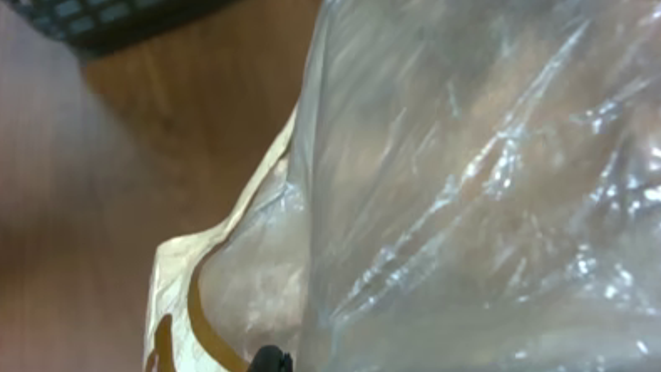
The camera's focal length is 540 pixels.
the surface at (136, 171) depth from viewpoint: 47.8 cm
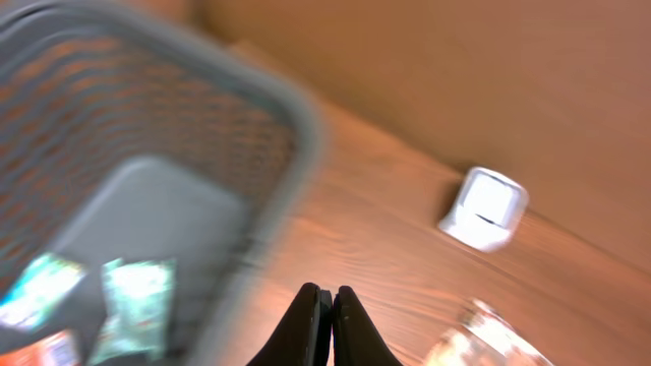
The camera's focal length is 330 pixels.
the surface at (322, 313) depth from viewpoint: 8.0 cm
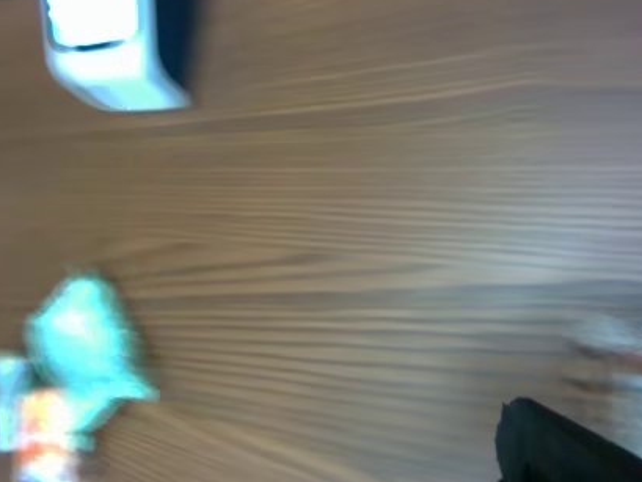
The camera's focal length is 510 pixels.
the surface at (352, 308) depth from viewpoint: 31.4 cm
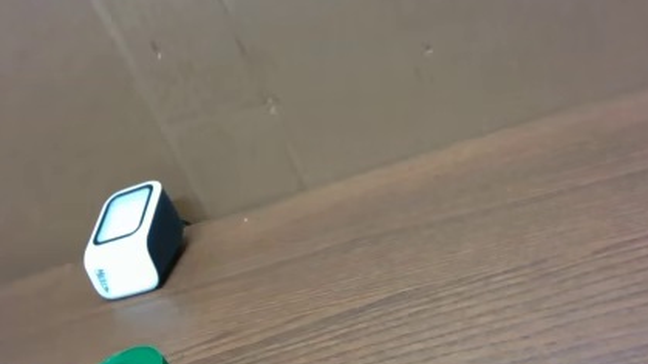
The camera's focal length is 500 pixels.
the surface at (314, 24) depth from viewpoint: 56.9 cm
